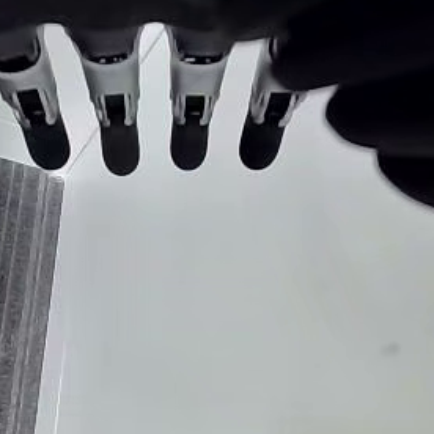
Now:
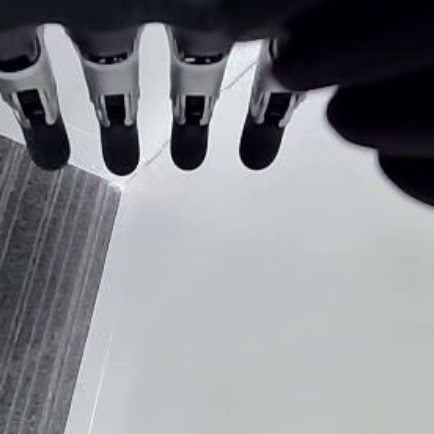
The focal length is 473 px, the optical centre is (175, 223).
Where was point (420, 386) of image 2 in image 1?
[332, 331]
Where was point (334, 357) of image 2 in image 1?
[255, 316]
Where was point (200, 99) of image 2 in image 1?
on the gripper
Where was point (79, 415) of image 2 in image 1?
[45, 417]
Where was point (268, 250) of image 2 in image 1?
[192, 215]
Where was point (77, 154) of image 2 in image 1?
[11, 148]
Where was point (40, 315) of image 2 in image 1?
out of view
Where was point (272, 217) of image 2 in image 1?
[194, 180]
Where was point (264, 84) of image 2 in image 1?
on the gripper
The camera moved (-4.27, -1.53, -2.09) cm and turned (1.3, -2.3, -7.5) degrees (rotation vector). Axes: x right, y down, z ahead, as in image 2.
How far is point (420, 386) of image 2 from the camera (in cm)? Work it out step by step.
In image 1: (332, 331)
Lens distortion: small
Without the rotation = (332, 331) rotated by (-1.3, 2.3, 7.5) degrees = (338, 365)
Parallax in x = 338 - 420 = -82 px
Pixels from centre = 338 - 175 = 163 px
Depth = (focal length * move right - pixels from centre * move ahead) / parallax = (473 * (-4.27) - 163 * (-2.09)) / (-82) = (-2019.71 - (-340.67)) / (-82) = -1679.04 / (-82) = 20.5 cm
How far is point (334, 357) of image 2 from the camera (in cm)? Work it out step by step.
In image 1: (255, 316)
Lens distortion: small
Without the rotation = (255, 316) rotated by (-1.3, 2.3, 7.5) degrees = (261, 339)
Parallax in x = 261 - 334 = -73 px
Pixels from centre = 261 - 175 = 86 px
Depth = (focal length * move right - pixels from centre * move ahead) / parallax = (473 * (-4.27) - 86 * (-2.09)) / (-73) = (-2019.71 - (-179.74)) / (-73) = -1839.97 / (-73) = 25.2 cm
